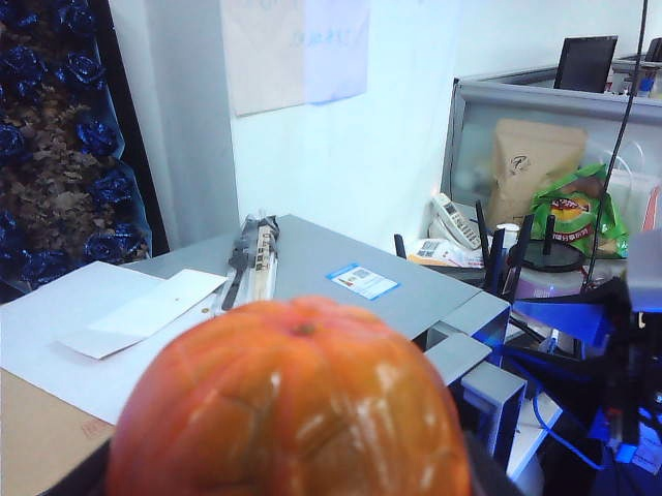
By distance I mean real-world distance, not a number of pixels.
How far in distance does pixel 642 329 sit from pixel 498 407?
141 millimetres

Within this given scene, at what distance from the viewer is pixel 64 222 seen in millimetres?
575

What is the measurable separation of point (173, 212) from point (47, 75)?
0.314 m

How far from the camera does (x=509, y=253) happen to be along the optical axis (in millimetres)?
868

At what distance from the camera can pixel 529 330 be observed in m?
0.791

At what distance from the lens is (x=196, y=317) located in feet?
1.306

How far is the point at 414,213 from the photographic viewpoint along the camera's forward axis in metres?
1.106

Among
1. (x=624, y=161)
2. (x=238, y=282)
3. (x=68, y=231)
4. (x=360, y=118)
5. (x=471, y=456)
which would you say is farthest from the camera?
(x=624, y=161)

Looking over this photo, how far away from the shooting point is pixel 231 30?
60.4 cm

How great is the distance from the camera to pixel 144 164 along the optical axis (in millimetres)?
624

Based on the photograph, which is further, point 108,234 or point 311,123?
point 311,123

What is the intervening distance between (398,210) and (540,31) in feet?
2.947

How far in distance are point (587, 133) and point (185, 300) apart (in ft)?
2.932

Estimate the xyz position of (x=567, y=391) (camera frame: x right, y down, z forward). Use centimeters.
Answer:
(16.9, 10.6, 35.1)

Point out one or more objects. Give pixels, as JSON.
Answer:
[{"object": "orange", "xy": [289, 397]}]

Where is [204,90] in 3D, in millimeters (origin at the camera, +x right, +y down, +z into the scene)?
(-192, -224, 665)

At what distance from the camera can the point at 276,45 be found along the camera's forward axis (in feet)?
2.172

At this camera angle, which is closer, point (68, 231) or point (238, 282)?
point (238, 282)
